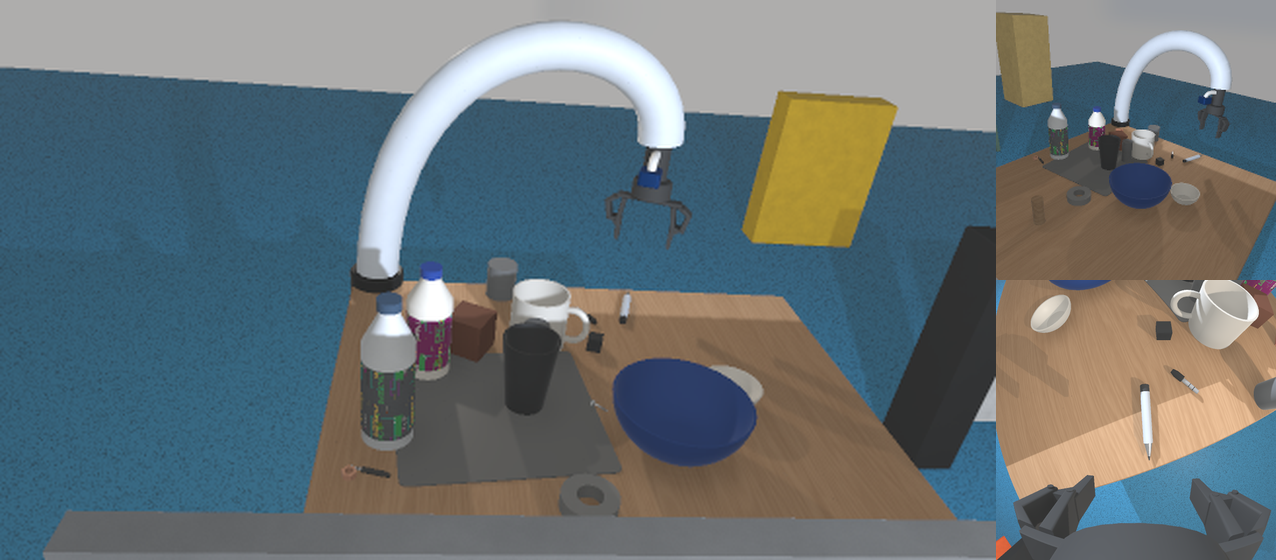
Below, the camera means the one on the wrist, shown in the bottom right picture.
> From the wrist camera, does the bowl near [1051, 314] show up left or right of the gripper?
left
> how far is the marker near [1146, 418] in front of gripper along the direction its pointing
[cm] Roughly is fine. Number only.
9
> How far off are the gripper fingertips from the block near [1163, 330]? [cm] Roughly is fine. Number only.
21
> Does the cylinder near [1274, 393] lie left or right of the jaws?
right
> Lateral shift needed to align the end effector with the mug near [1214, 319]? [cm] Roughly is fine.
right: 9
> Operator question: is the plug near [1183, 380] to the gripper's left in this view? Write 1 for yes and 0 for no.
0
